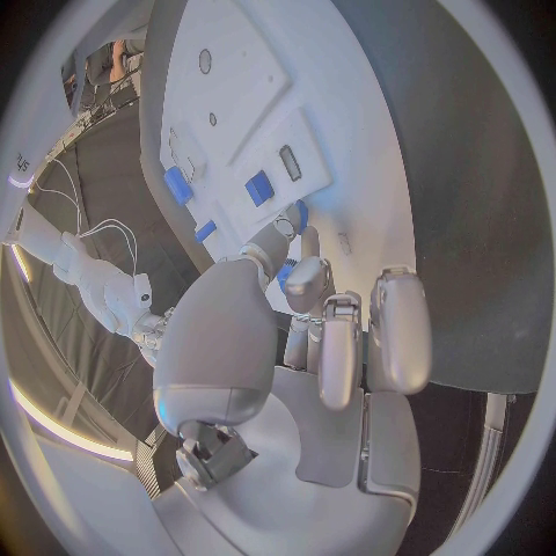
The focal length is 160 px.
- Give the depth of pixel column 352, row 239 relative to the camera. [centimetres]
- Around 12.8 cm.
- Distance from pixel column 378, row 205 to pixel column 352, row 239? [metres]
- Around 0.035 m.
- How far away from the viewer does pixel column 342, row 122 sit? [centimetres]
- Around 8.0 cm.
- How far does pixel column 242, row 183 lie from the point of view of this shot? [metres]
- Around 0.162 m.
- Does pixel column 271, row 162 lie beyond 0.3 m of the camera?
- No.
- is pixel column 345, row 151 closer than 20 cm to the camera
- Yes.
